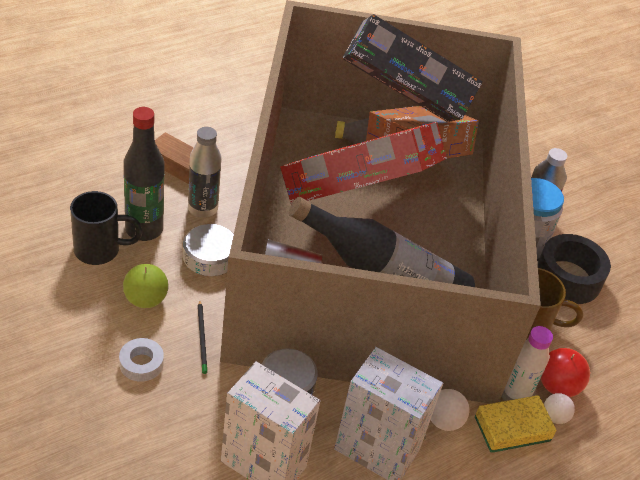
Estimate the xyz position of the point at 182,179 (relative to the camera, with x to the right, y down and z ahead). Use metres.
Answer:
(-0.229, -0.101, 1.663)

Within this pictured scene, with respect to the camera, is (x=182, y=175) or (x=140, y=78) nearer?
(x=182, y=175)

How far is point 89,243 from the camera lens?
1481 millimetres

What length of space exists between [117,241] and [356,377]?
0.48 meters

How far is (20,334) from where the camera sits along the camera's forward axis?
1409mm

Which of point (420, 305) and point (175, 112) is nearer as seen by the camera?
point (420, 305)

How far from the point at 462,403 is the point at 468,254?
1.106 ft

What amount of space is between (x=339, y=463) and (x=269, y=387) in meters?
0.19

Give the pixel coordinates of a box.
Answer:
[412, 69]

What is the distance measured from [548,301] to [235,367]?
0.49 meters

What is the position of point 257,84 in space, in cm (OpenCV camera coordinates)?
(-11.7, -29.1, 186.9)

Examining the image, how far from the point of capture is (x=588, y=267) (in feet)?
5.32

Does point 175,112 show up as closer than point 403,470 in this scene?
No

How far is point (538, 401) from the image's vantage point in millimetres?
1403

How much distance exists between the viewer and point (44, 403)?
1336mm

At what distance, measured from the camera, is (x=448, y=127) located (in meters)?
1.61

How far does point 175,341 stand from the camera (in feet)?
4.70

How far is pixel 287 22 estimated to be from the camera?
1.64 m
